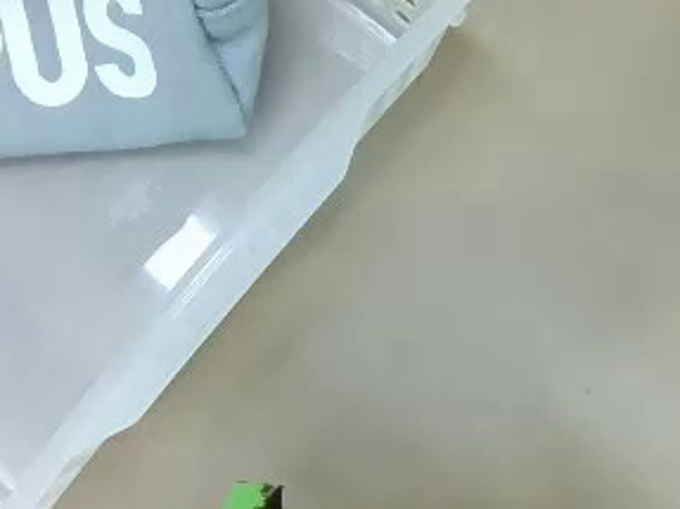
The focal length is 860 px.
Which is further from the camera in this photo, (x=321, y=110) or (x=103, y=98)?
(x=321, y=110)

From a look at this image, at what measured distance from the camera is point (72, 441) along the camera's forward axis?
0.617 ft

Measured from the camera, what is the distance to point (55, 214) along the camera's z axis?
0.880 ft

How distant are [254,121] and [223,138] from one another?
0.015m

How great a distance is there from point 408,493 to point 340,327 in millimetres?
55

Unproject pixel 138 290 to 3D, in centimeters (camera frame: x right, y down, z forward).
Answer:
(-6.3, 1.1, 26.5)

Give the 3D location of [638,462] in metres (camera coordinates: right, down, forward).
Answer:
(0.093, 0.067, 0.253)

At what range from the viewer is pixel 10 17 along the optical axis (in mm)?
216

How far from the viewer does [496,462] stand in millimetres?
254

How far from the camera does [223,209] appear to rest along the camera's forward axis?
0.268 meters

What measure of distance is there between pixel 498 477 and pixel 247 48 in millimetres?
147

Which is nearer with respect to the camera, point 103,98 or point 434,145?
point 103,98

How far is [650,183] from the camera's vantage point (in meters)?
0.267

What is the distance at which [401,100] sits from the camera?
27.3 centimetres

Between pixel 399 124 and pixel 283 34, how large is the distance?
0.049m

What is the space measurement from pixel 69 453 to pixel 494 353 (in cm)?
13.2

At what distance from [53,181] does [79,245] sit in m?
0.023

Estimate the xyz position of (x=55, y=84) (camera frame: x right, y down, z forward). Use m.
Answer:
(-0.082, -0.048, 0.234)

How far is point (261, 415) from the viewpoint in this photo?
0.258 m

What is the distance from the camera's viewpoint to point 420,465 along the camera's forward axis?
0.255 metres
